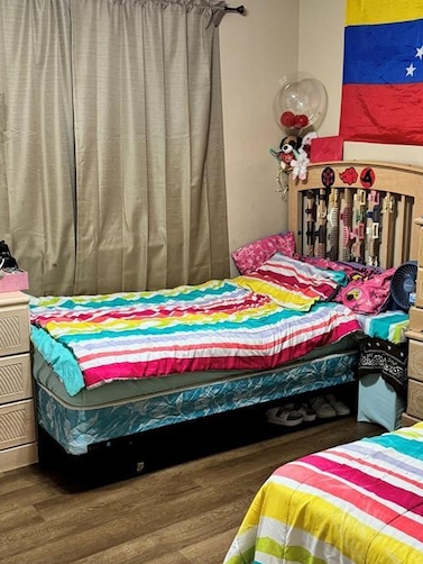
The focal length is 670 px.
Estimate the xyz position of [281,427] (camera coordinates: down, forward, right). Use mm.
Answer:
(715, 3281, 341)

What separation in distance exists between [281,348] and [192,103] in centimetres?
163

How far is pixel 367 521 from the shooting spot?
54.8 inches

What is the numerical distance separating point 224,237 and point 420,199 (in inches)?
47.9

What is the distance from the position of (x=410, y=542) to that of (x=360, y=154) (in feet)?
9.49

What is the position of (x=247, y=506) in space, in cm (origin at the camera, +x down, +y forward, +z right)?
(86, 254, 14)

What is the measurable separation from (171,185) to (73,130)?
65 centimetres

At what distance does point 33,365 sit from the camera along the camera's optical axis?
2908 millimetres

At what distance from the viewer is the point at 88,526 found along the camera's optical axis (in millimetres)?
2433

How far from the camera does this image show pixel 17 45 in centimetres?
332

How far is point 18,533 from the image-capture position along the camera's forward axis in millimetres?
2383

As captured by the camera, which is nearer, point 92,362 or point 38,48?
point 92,362

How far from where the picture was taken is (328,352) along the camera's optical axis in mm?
3264

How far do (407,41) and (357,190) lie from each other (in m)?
0.80

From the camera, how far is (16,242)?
11.3ft

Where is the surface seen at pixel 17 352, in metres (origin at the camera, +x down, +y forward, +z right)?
(0.30, 2.83, -0.82)

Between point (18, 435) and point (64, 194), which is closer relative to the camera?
point (18, 435)

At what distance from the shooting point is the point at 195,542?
91.6 inches

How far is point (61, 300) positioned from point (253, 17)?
2.06m

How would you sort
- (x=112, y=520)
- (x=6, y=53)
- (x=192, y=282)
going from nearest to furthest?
(x=112, y=520) → (x=6, y=53) → (x=192, y=282)

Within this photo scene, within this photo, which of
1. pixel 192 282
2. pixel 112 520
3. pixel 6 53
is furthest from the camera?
pixel 192 282

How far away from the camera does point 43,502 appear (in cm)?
259
